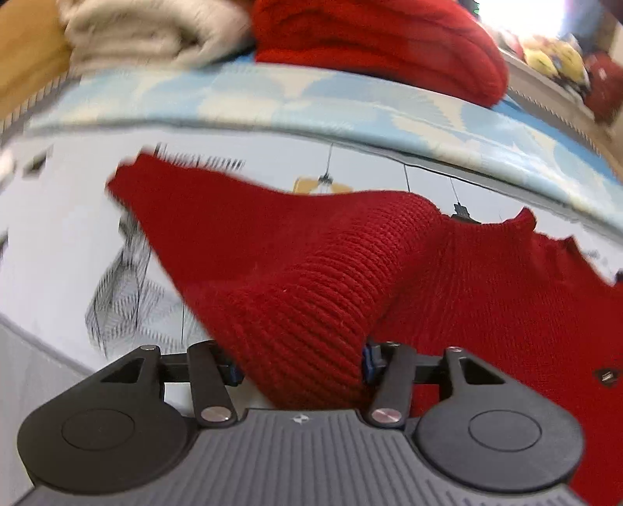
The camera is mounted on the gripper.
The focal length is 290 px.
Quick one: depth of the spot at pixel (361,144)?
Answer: 387 mm
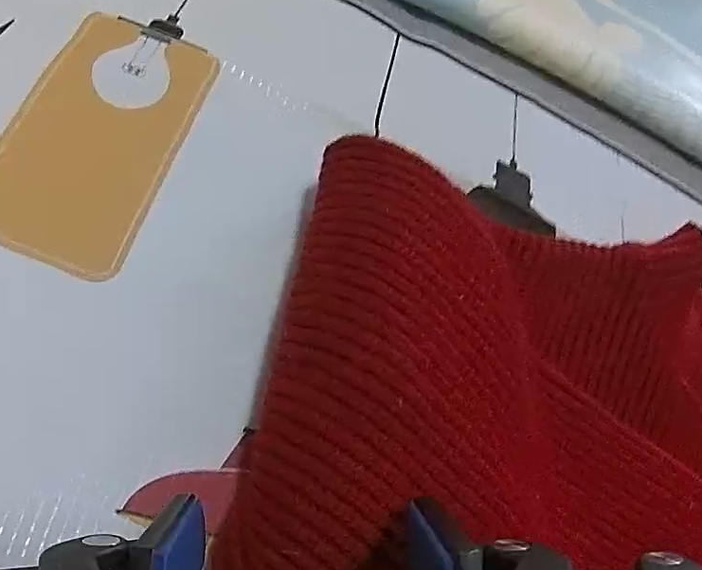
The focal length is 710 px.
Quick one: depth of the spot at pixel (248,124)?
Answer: 279 mm
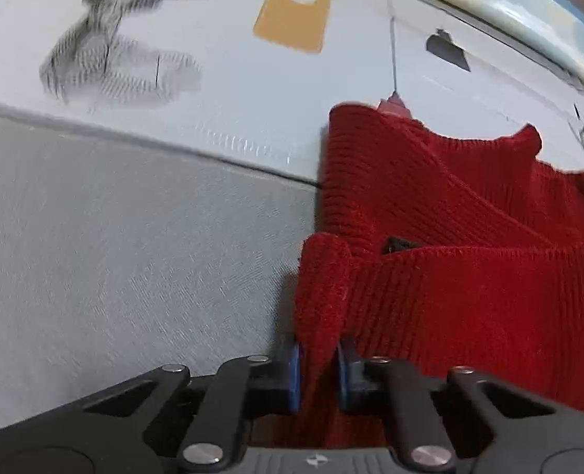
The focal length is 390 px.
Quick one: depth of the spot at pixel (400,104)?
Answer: 308 mm
